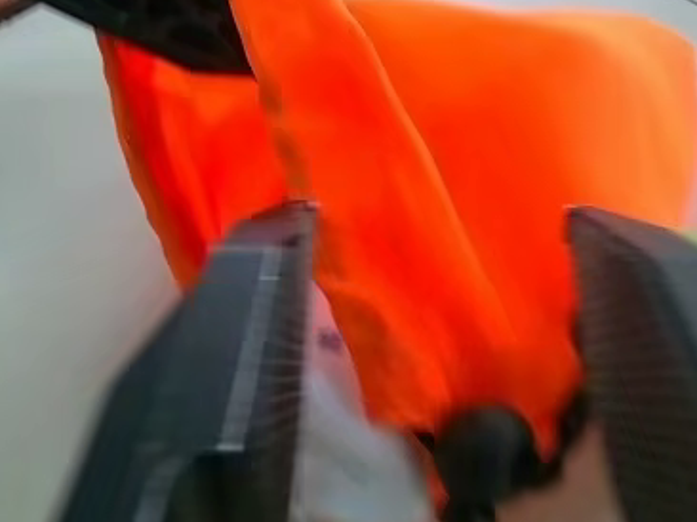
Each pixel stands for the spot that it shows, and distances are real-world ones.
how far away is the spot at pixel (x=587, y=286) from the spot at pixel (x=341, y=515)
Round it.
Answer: The distance is about 7 cm.
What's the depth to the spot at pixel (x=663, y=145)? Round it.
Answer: The depth is 18 cm.
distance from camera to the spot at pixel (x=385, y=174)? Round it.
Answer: It's 12 cm away.
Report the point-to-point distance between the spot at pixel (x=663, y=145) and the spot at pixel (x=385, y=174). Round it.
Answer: The distance is about 10 cm.
